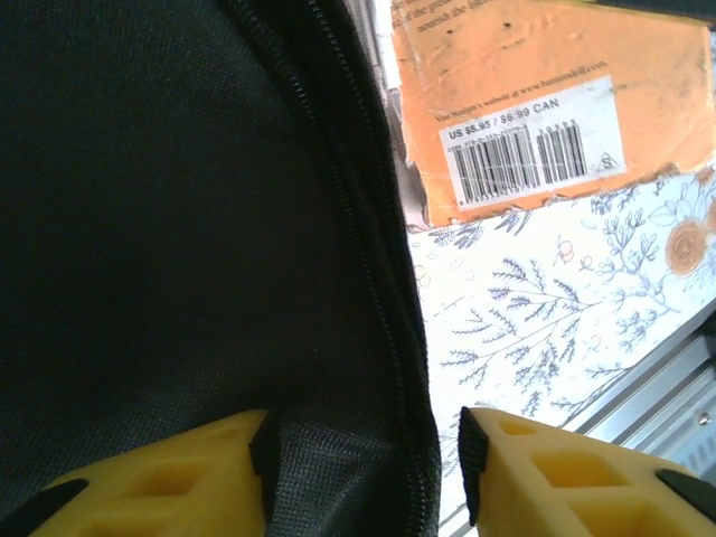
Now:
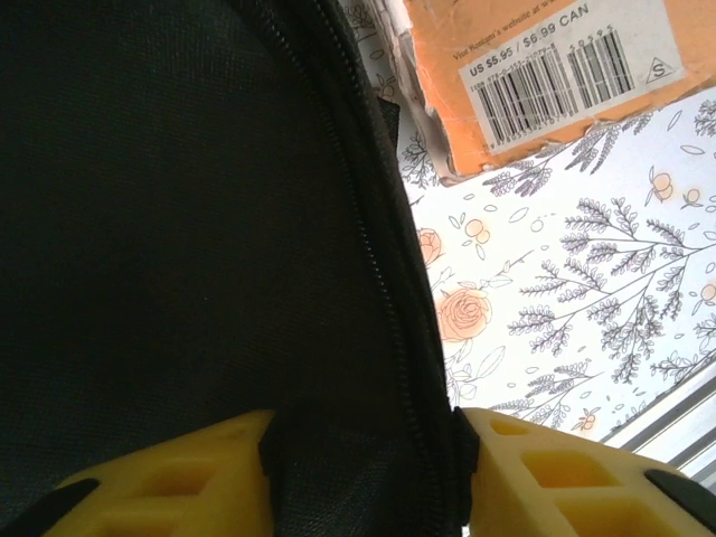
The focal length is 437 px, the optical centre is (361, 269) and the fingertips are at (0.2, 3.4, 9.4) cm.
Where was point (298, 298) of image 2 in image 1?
[295, 324]
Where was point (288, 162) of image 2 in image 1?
[297, 205]
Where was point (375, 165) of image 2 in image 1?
[379, 219]
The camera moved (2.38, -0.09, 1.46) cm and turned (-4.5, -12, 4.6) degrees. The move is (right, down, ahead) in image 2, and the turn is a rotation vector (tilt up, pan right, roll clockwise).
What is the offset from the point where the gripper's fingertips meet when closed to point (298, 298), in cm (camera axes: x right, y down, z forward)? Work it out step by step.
In image 1: (295, 324)
Lens distortion: small
Corrected for the turn = (295, 324) rotated by (4.5, 12, -4.6) degrees = (390, 290)
Parallax in x = 390 - 298 = 92 px
Pixels from centre = 390 - 361 = 29 px
Depth = (focal length * move right - pixels from centre * move ahead) / parallax = (437 * 2.38 - 29 * 1.46) / 92 = (1040.06 - 42.34) / 92 = 997.72 / 92 = 10.8 cm
Right of the camera = (x - centre x) * depth / focal length = (298 - 361) * 10.8 / 437 = -1.6 cm
Down from the camera = (y - centre y) * depth / focal length = (298 - 269) * 10.8 / 437 = 0.7 cm
From the fingertips = (right, down, depth) - fingertips = (-1.6, 0.7, 10.8) - (0.2, 3.4, 9.4) = (-1.8, -2.7, 1.4) cm
If I closed now, would that point be between the fingertips? no
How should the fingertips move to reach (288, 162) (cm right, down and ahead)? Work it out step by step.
In image 1: (297, 205)
Lens distortion: small
Corrected for the turn = (297, 205) rotated by (4.5, 12, -4.6) degrees = (382, 172)
Parallax in x = 382 - 288 = 94 px
Pixels from centre = 382 - 361 = 21 px
Depth = (focal length * move right - pixels from centre * move ahead) / parallax = (437 * 2.38 - 21 * 1.46) / 94 = (1040.06 - 30.66) / 94 = 1009.4 / 94 = 10.7 cm
Right of the camera = (x - centre x) * depth / focal length = (288 - 361) * 10.7 / 437 = -1.8 cm
Down from the camera = (y - centre y) * depth / focal length = (162 - 269) * 10.7 / 437 = -2.6 cm
From the fingertips = (right, down, depth) - fingertips = (-1.8, -2.6, 10.7) - (0.2, 3.4, 9.4) = (-2.0, -6.0, 1.3) cm
If I closed now, would that point be between the fingertips? no
